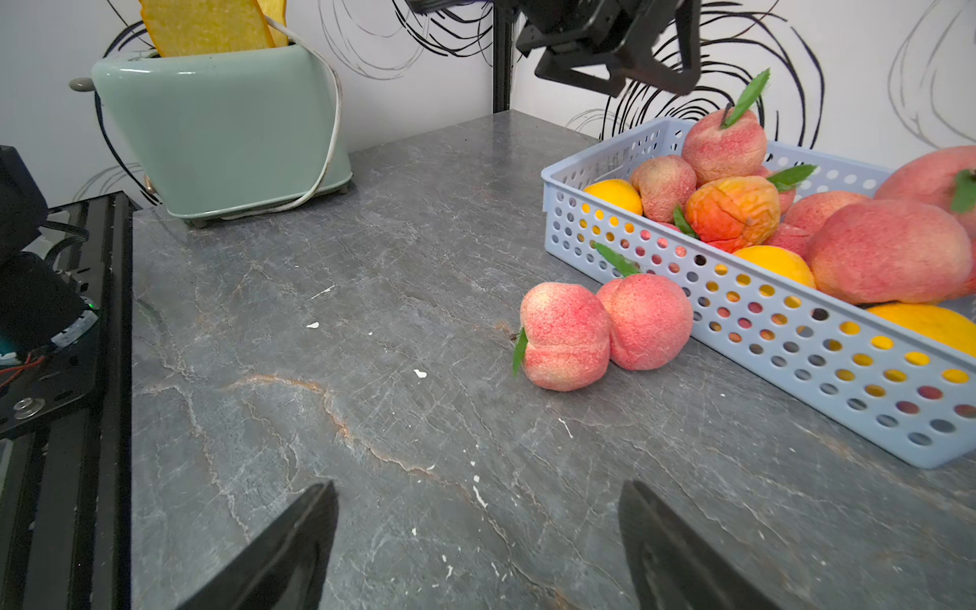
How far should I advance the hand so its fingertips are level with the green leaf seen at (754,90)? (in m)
0.303
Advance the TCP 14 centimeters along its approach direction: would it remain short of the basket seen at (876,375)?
No
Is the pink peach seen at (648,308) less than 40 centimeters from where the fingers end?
Yes
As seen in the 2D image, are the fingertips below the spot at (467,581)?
No
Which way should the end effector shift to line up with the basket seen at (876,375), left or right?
right
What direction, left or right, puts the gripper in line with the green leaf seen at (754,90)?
right
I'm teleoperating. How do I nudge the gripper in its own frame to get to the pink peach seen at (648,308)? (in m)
right: 0.117; down: 0.021; forward: 0.148
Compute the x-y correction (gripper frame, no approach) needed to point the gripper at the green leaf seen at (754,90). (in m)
right: 0.252; up: 0.112
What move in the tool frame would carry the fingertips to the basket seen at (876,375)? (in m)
right: 0.239; down: 0.040; forward: 0.105
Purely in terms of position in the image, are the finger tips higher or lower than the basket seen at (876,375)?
Lower
